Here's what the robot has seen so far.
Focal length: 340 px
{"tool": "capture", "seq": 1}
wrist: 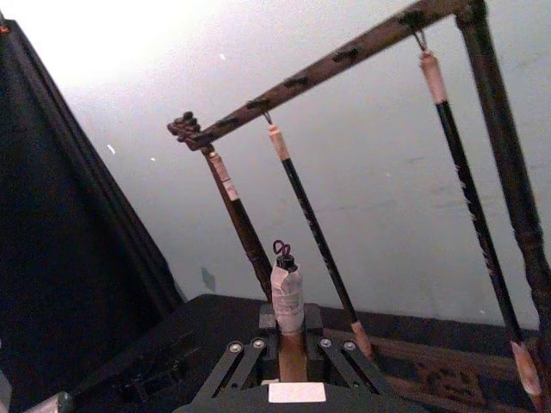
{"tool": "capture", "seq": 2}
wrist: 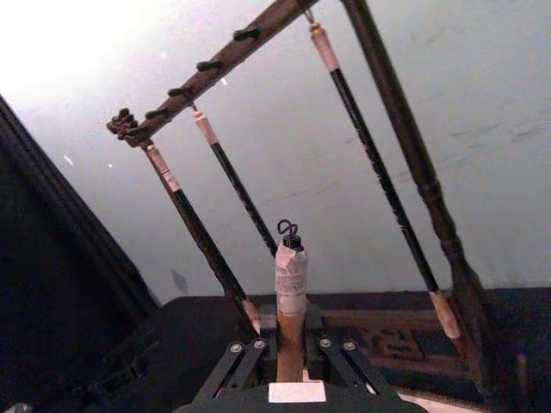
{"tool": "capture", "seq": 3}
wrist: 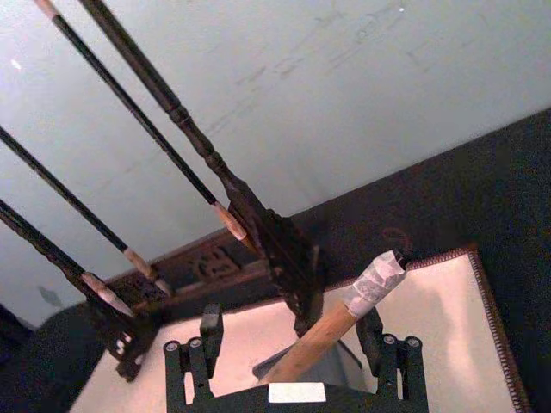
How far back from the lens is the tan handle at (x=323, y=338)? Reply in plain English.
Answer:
It's 17.5 centimeters away.
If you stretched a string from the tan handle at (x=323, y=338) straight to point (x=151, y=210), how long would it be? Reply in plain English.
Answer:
About 42.8 centimeters apart.
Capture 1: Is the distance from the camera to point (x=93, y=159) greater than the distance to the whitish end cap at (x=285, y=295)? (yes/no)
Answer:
yes
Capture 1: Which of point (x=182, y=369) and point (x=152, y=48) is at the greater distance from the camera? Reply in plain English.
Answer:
The farther one is point (x=152, y=48).
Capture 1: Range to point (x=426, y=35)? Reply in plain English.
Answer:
Its depth is about 31.7 centimeters.
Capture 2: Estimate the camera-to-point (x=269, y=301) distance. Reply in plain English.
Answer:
Depth: 62.1 centimeters.
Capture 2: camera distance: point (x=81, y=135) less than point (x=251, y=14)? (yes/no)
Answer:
no
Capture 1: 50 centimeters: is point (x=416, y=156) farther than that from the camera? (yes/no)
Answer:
no
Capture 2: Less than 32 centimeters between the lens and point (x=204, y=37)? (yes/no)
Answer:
no
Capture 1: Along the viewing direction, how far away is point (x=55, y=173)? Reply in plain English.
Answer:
Estimated at 89.1 centimeters.
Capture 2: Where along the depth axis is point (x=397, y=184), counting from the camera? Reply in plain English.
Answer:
Close to 39.3 centimeters.
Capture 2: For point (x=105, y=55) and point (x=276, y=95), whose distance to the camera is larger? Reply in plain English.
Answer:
Point (x=105, y=55) is more distant.
